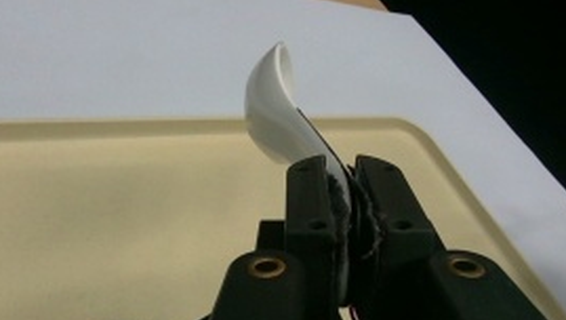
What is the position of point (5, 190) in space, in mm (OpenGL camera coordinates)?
(-141, -16, -234)

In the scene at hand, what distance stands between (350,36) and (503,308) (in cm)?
51.0

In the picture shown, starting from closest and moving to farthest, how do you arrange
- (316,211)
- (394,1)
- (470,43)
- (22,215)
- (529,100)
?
(316,211) < (22,215) < (529,100) < (470,43) < (394,1)

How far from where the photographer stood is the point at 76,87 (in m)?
0.305

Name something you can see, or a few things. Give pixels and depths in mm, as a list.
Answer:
- tray (62, 276): 217 mm

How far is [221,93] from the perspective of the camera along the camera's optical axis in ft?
1.197

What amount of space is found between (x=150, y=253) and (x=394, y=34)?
47.2 centimetres

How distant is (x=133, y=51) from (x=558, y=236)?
42.6 cm

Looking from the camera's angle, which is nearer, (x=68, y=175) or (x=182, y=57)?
(x=68, y=175)

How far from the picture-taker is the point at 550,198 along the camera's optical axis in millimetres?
484

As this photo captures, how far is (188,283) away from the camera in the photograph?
24.2 cm

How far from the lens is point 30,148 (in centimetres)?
25.6

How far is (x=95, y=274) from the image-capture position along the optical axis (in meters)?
0.224

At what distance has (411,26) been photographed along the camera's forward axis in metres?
0.653

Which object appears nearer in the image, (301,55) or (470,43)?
(301,55)

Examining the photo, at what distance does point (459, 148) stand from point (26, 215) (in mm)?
397

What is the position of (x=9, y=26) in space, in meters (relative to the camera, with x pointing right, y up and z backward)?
(-0.184, 0.090, -0.316)

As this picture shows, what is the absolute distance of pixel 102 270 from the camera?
227 mm
